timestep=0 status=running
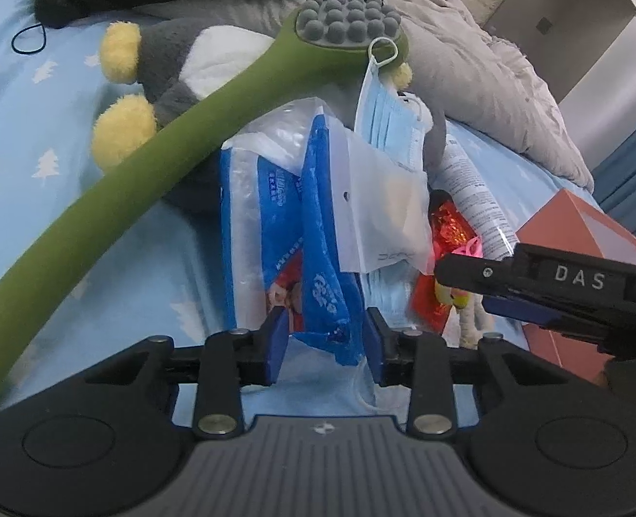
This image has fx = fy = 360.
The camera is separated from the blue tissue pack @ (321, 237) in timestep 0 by 16.9 cm.
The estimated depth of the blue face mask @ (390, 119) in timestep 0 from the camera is 26.1 cm.
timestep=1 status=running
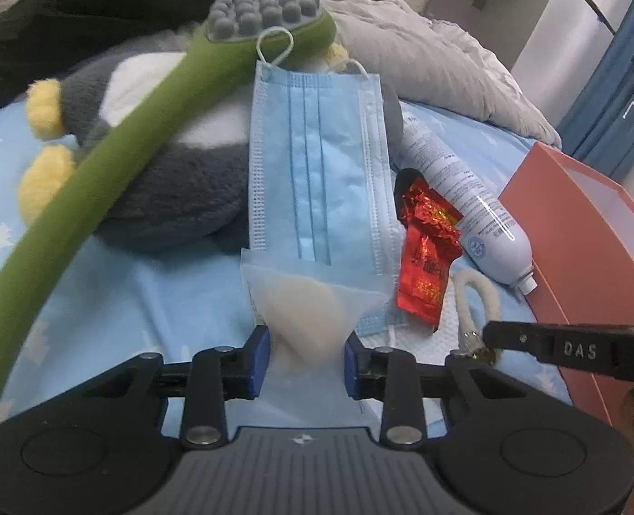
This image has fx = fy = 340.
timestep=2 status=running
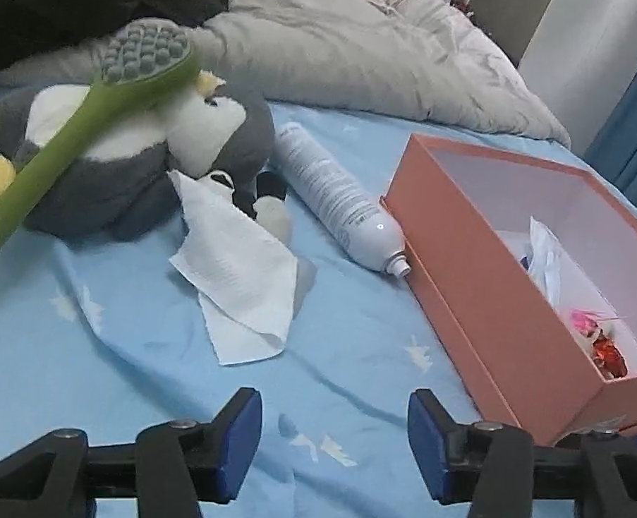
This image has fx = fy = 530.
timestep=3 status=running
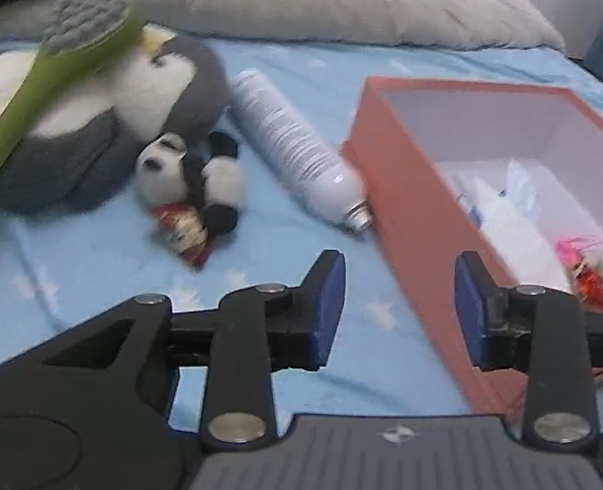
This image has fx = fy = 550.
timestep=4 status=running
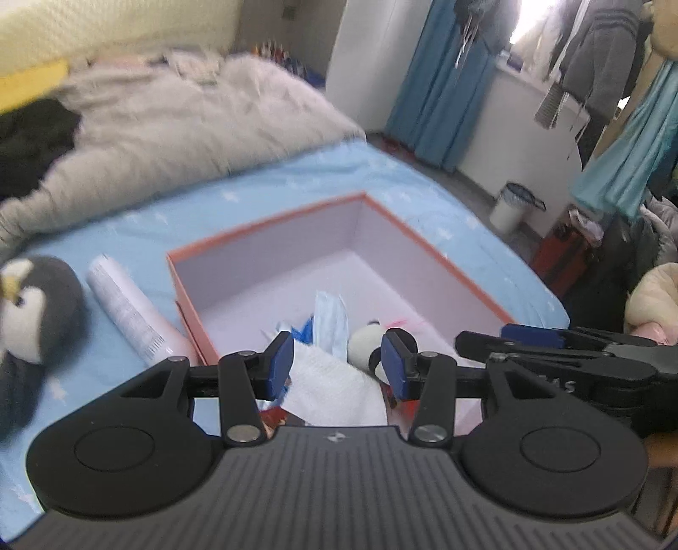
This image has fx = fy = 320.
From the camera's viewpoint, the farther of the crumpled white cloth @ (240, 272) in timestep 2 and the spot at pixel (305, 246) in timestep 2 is the spot at pixel (305, 246) in timestep 2.
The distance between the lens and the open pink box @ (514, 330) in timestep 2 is 40.2 cm.
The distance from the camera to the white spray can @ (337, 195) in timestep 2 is 55.3 cm.
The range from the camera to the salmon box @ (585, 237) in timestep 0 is 30.0 cm.
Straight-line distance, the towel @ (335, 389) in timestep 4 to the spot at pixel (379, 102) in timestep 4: 221.4 cm.
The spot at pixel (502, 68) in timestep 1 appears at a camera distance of 91.3 cm.
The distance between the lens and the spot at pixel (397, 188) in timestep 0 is 22.4 cm.
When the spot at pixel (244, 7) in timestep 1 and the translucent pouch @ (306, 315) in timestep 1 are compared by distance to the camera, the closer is the translucent pouch @ (306, 315) in timestep 1.
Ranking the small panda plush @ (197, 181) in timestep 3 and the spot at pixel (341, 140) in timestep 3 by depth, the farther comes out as the spot at pixel (341, 140) in timestep 3.
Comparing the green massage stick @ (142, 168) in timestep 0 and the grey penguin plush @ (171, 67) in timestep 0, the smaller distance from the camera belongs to the green massage stick.
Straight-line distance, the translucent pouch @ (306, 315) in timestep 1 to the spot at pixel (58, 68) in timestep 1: 43.1 cm.
